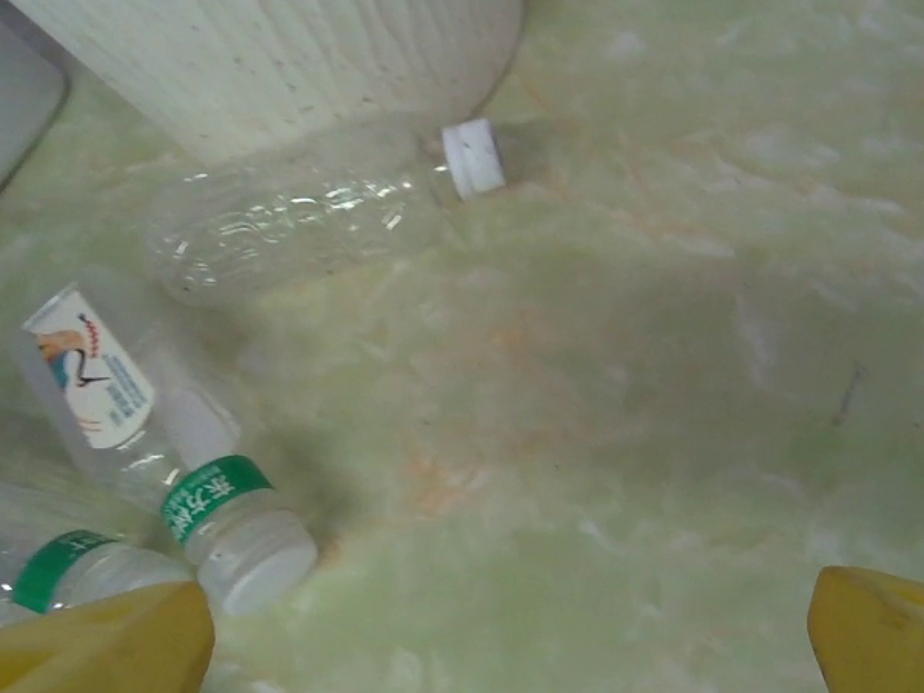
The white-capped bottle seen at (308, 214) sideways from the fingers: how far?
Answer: 8.2 centimeters left, more or less.
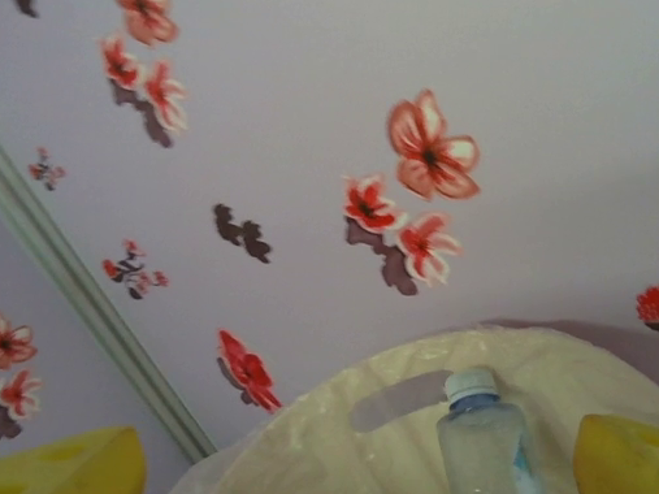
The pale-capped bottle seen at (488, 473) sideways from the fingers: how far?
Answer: 8.5 centimeters right, more or less.
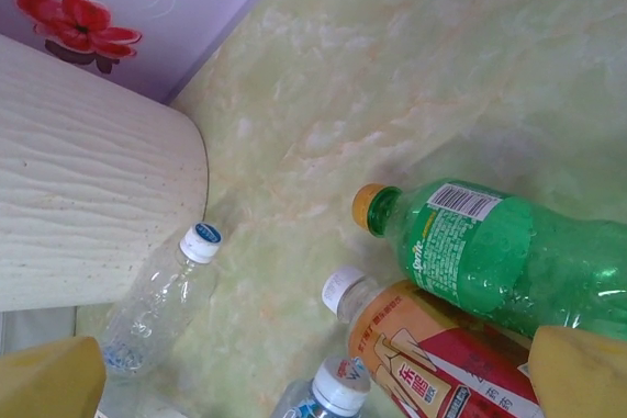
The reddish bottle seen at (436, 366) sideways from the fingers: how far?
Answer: 5.5 centimeters right, more or less.
